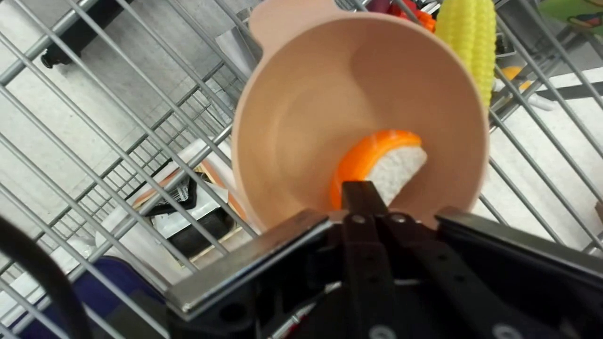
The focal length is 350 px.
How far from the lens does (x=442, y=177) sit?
0.199 m

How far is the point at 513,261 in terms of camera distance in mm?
105

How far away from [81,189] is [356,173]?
886mm

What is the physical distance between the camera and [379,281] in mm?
87

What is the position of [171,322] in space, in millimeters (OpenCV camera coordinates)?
(-30, 35, 80)

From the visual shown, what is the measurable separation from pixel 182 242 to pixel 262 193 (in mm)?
412

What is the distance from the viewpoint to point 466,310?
0.249ft

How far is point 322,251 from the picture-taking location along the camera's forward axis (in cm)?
12.0

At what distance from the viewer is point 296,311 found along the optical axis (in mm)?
115

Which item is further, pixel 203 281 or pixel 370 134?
pixel 370 134

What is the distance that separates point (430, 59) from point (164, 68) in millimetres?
817

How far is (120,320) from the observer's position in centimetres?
54.7

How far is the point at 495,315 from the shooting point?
74mm

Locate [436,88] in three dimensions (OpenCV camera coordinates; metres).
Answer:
(0.074, -0.044, 0.188)

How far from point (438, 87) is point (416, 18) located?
0.439 m

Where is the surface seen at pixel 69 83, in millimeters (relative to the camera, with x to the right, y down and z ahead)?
(-556, -207, 833)

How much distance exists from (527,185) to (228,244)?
88.9cm

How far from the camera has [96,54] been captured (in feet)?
2.748

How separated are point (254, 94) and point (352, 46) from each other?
0.058 meters

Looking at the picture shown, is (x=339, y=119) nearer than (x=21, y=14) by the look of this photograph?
Yes

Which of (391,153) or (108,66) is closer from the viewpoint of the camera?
(391,153)

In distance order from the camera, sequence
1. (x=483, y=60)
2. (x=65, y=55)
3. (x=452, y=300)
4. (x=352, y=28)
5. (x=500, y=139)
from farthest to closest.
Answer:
(x=500, y=139) > (x=65, y=55) > (x=483, y=60) > (x=352, y=28) > (x=452, y=300)

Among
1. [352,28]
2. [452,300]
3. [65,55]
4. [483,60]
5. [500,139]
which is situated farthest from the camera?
[500,139]
